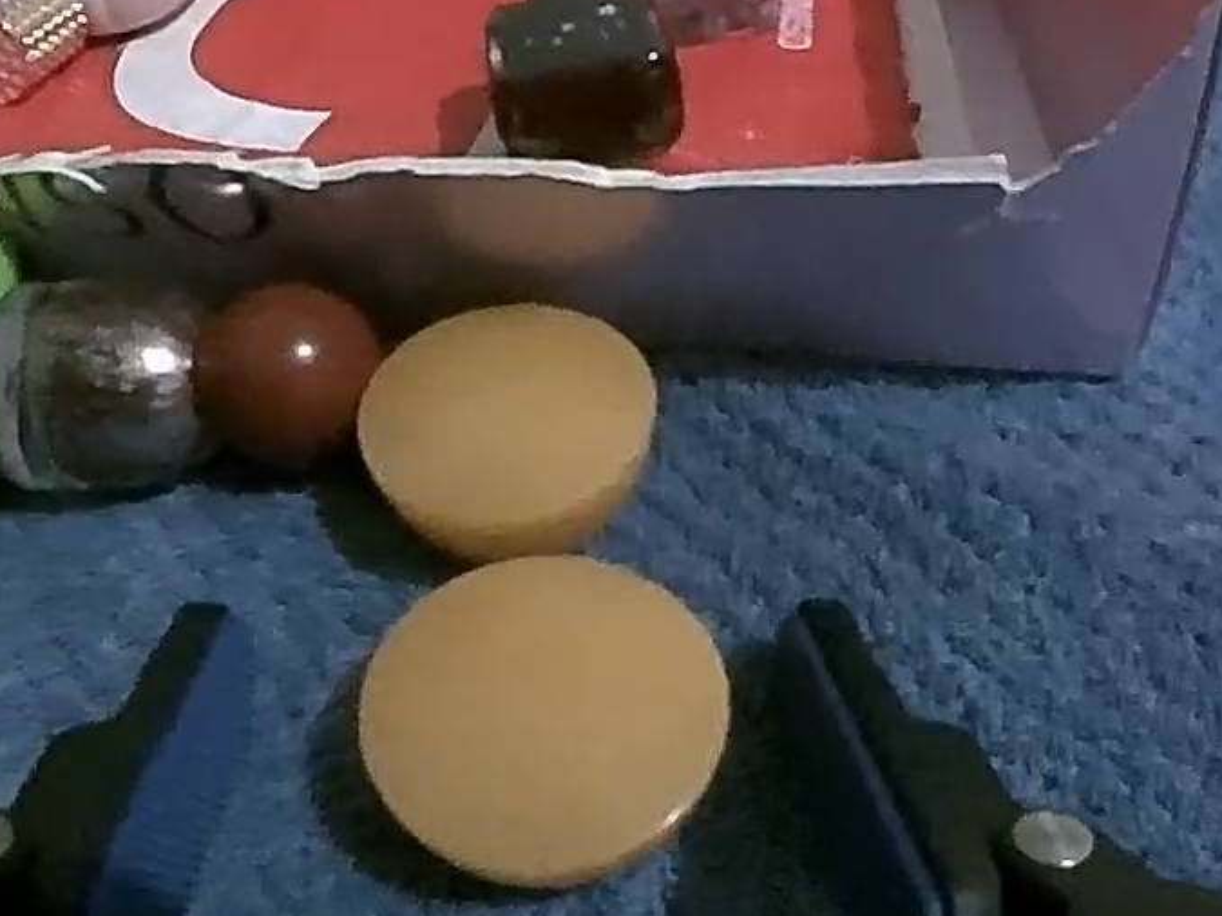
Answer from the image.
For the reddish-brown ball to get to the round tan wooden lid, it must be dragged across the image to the right.
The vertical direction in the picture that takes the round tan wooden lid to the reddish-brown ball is up.
